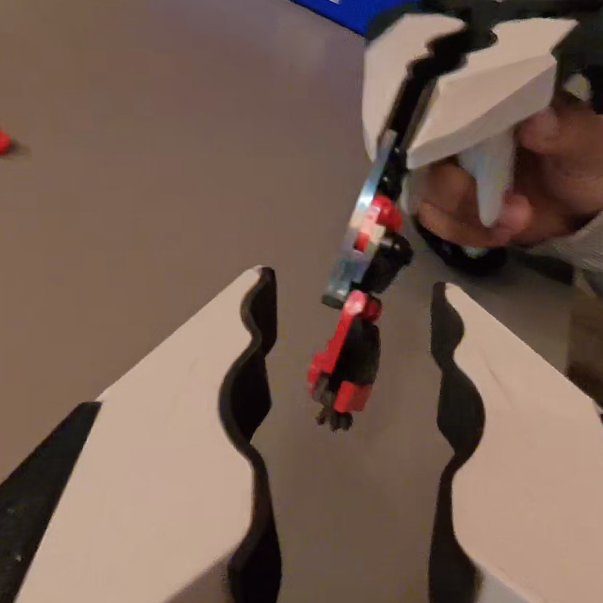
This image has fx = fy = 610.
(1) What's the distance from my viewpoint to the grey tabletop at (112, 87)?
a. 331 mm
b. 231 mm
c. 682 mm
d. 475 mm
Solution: a.
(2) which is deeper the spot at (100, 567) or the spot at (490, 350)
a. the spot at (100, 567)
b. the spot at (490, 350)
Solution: b.
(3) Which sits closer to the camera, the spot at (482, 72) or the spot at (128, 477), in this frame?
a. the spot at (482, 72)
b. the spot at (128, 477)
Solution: b.
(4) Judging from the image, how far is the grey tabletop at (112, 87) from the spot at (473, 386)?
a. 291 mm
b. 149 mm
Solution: a.
